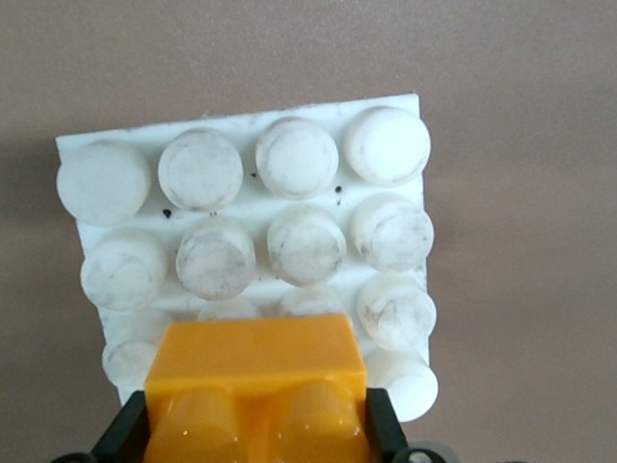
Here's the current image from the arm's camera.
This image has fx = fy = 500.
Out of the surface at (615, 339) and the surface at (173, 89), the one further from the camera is the surface at (615, 339).
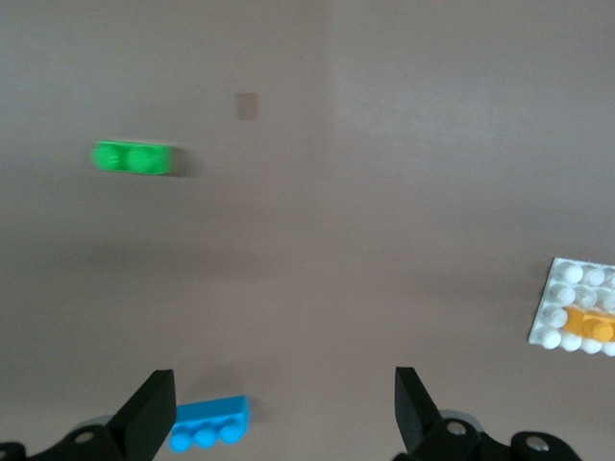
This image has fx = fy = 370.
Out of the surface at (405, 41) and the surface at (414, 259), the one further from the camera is the surface at (414, 259).
